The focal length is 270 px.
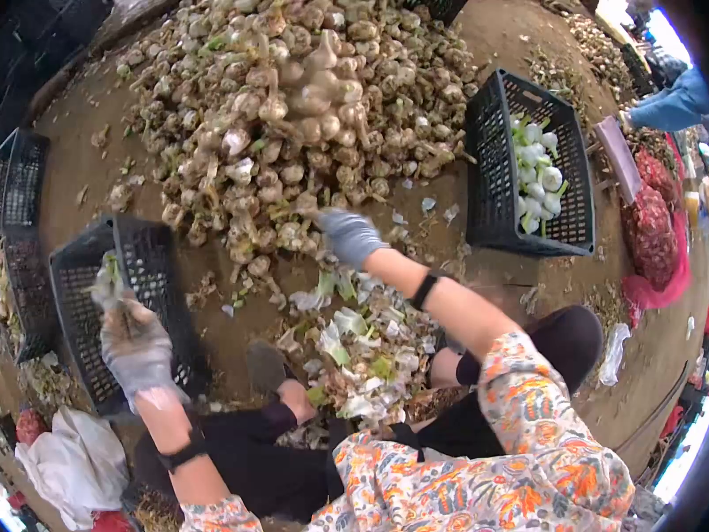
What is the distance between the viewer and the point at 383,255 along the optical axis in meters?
0.39

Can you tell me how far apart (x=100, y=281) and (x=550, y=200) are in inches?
48.10

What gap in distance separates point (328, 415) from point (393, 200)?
573mm

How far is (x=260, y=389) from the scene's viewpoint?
0.61 m

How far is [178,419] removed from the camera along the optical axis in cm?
21.6

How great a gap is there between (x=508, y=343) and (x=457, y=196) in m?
0.51

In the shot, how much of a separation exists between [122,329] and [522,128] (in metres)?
1.00

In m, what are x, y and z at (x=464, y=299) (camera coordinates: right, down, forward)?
(0.138, 0.041, 0.319)

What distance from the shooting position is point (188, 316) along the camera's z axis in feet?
1.98

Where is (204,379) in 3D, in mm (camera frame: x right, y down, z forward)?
(-399, 308, 608)

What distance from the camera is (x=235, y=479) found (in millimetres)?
606

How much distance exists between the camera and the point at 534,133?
1.950ft

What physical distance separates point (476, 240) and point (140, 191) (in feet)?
3.15

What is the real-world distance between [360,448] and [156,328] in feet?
1.01

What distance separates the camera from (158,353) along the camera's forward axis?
23.8cm

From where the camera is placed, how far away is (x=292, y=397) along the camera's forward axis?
54.6 centimetres

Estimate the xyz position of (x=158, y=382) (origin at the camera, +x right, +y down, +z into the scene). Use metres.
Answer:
(-0.204, 0.125, 0.213)

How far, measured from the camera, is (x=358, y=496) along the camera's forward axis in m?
0.21
